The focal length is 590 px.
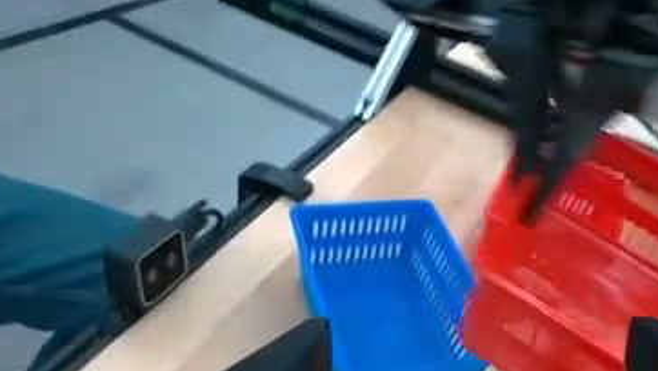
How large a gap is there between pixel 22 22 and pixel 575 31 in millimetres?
2291

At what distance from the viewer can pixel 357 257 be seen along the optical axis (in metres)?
0.46

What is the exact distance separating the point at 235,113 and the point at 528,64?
176.8 centimetres

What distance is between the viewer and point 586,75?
0.23 metres

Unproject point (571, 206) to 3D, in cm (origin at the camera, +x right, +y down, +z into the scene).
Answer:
(14.3, 1.2, 33.1)

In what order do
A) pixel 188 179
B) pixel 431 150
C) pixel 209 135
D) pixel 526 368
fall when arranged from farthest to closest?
1. pixel 209 135
2. pixel 188 179
3. pixel 431 150
4. pixel 526 368

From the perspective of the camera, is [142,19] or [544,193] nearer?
[544,193]

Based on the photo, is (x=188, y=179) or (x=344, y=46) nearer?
(x=344, y=46)

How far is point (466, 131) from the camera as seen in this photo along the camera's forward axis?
654mm

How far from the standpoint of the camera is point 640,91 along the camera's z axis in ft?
0.73

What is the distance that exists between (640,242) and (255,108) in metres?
1.76

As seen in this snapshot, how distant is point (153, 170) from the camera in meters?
1.68

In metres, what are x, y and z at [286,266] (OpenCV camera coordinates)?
(-0.031, 0.062, 0.454)

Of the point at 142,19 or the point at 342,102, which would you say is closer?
the point at 342,102

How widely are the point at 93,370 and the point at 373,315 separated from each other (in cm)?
18.2

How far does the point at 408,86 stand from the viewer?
0.71 meters

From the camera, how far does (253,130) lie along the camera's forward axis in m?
1.90

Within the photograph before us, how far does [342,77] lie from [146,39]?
69.1 cm

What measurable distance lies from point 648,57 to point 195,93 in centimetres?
188.6

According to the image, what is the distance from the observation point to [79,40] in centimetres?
215.8

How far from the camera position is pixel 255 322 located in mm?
410

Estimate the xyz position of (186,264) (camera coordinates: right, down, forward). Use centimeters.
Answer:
(-9.5, 5.5, 42.0)

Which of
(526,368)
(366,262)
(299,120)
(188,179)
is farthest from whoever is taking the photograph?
(299,120)
